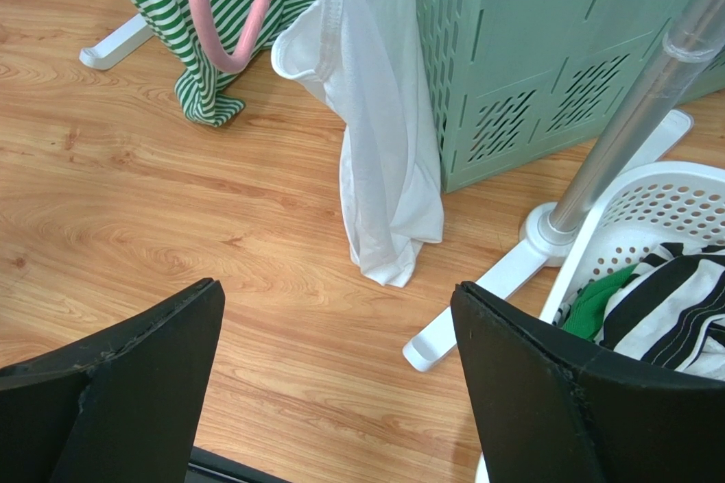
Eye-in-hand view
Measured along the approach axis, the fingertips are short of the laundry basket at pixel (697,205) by 176 mm.
